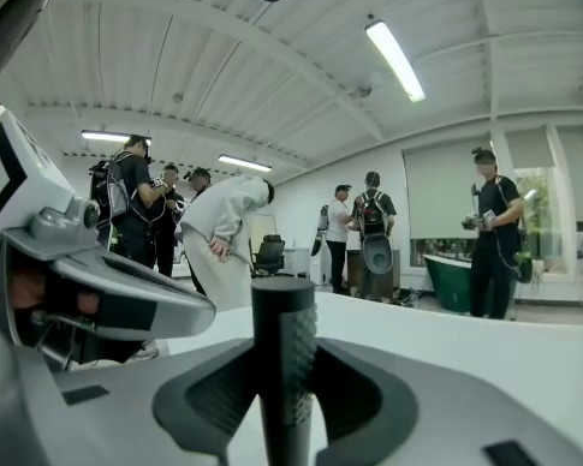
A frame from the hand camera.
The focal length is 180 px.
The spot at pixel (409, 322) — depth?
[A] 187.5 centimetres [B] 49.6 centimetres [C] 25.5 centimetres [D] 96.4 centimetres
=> B
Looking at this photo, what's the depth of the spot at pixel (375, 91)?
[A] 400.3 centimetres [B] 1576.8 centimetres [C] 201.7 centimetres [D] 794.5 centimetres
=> C
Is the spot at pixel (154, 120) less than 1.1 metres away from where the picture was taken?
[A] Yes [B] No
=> B
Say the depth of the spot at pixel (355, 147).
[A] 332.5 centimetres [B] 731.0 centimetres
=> A
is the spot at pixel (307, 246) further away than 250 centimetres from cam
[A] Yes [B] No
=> A
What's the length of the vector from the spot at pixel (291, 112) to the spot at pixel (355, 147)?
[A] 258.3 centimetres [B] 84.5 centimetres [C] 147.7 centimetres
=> C
